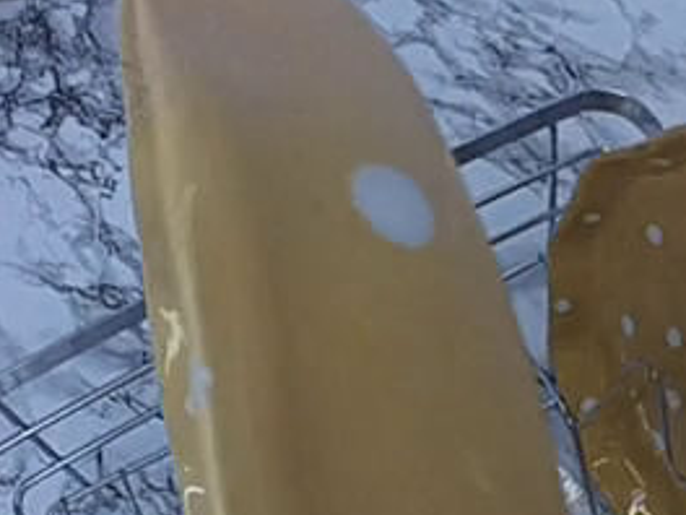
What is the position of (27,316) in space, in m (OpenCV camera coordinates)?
(-0.165, 0.027, 0.447)

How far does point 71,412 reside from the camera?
41.8 cm

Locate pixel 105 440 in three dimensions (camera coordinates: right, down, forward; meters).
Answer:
(-0.114, 0.084, 0.409)

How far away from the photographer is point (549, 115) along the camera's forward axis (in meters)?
0.474

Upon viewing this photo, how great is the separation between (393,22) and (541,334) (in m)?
0.211

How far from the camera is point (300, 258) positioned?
5.3 cm

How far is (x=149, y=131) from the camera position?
0.190ft

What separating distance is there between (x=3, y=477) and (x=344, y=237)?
0.403m

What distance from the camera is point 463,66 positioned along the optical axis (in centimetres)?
49.0

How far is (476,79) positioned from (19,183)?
0.262 metres

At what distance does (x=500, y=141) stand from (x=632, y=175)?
6.59 inches

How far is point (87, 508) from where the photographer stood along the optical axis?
39.5cm

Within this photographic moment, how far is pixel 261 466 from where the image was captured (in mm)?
47

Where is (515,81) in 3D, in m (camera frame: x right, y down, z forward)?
(0.093, -0.098, 0.482)

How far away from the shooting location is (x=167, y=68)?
0.059 metres

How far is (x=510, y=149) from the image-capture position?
460mm

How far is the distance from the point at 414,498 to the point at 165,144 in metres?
0.026
